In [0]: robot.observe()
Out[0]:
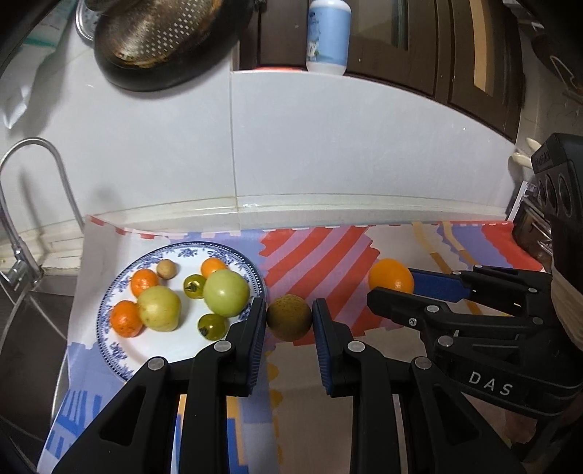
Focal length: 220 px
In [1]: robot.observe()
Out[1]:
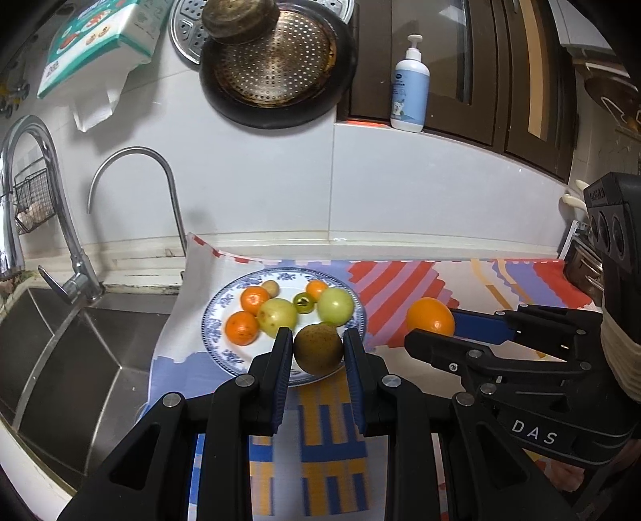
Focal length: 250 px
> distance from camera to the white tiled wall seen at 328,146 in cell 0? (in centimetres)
29.2
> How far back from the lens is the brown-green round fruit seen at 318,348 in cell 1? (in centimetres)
11.7
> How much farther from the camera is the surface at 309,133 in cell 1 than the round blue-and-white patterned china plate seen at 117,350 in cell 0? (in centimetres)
16.1
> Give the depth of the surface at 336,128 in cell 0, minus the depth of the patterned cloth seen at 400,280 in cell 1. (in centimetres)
-13.6
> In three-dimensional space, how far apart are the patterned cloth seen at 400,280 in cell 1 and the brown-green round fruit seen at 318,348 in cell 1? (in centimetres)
32.8
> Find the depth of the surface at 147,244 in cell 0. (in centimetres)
30.0
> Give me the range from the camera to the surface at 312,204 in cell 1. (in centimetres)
39.5
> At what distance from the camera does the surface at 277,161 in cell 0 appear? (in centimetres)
29.8
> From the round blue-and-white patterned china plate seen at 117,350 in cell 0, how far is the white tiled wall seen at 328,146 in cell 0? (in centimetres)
36.9
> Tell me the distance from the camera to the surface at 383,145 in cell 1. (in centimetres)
34.3
